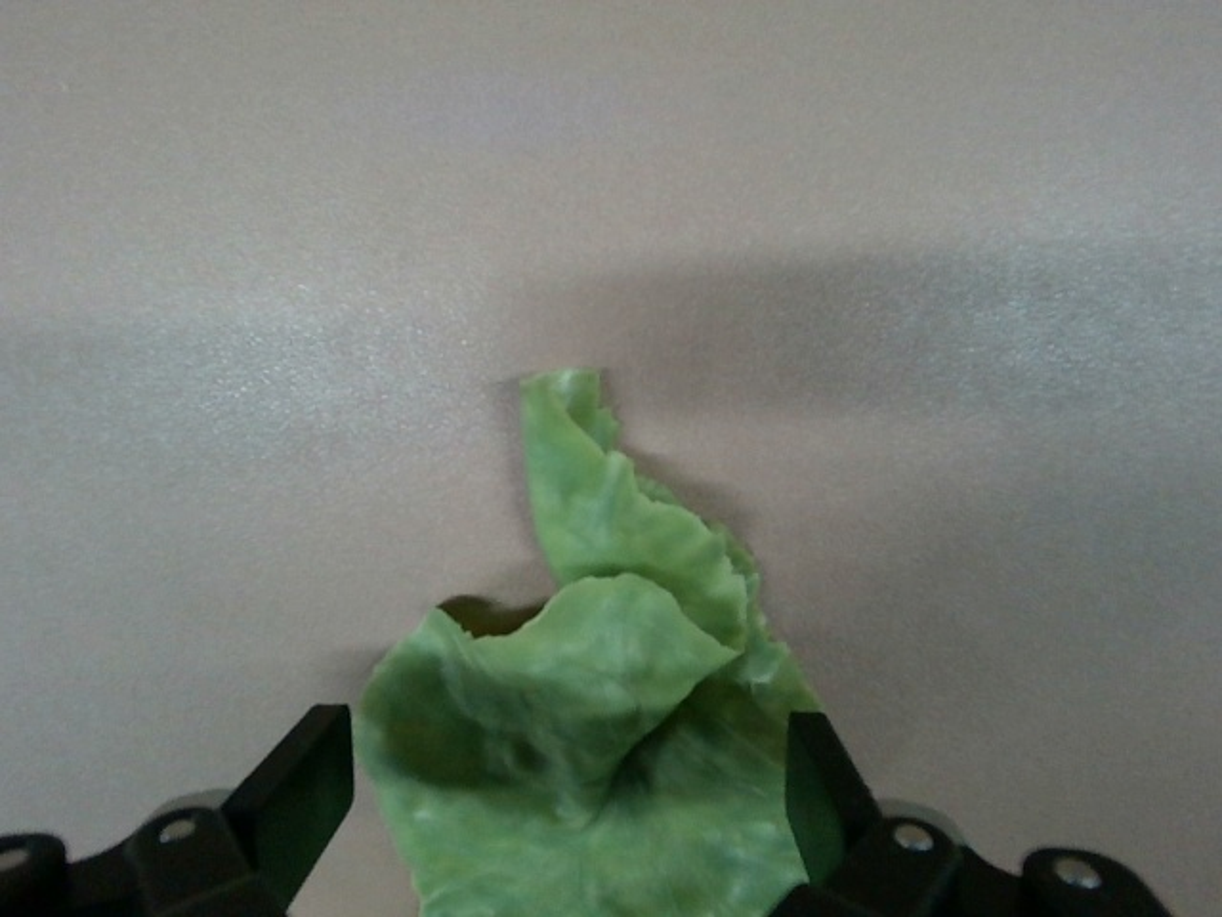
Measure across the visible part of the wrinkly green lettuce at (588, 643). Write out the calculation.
True size: about 8.1 cm
Edges: (401, 643), (778, 643)
Size in pixels = 778 - 401 = 377 px
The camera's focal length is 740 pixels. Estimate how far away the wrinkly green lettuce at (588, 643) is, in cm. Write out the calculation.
Distance = focal length * true size / size in pixels = 740 * 8.1 / 377 = 15.9 cm
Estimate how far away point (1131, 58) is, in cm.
14.3
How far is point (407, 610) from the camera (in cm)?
16.3
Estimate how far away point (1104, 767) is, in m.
0.165
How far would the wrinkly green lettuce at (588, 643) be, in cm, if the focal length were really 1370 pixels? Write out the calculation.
Distance = focal length * true size / size in pixels = 1370 * 8.1 / 377 = 29.4 cm
